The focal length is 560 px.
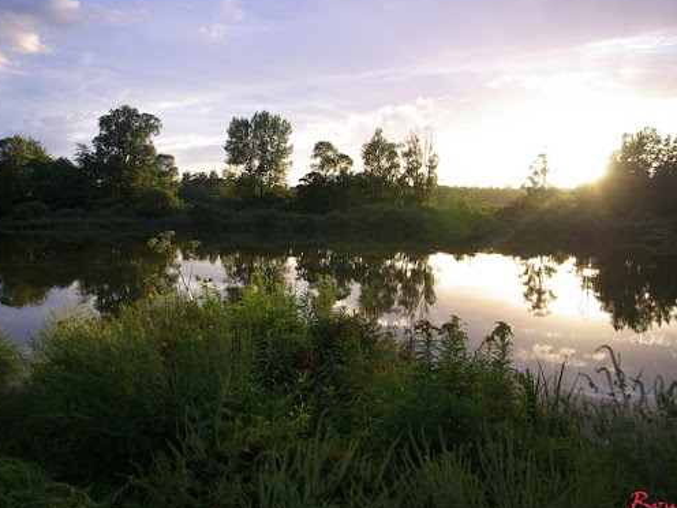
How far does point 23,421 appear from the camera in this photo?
4.58 metres

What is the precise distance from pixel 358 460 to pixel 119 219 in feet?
157

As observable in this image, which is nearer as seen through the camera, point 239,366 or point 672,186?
point 239,366

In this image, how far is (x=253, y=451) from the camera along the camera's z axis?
380 cm

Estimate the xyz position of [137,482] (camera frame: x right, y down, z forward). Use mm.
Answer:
(-1184, 1344, 3226)

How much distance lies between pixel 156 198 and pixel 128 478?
47.6 m

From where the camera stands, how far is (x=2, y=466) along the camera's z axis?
3.18 m

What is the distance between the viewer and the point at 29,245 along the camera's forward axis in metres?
30.4

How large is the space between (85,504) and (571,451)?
3118 millimetres

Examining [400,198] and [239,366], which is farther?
[400,198]

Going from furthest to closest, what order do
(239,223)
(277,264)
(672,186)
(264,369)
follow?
(239,223) → (672,186) → (277,264) → (264,369)

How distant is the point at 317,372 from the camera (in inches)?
234

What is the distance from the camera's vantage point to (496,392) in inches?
195

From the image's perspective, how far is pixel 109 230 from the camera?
46.0 m

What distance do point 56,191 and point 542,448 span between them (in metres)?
52.0

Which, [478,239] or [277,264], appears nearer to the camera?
[277,264]

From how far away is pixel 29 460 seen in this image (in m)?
3.95

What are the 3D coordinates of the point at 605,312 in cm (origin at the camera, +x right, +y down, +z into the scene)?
(630, 138, 1365)

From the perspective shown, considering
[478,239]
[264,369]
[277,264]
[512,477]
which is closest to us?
[512,477]

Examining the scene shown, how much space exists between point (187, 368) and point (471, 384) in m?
2.30

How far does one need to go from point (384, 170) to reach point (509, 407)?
52293mm

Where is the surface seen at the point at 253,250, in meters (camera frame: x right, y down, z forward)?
(-4.62, -0.18, 30.04)

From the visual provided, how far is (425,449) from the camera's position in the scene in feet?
13.2
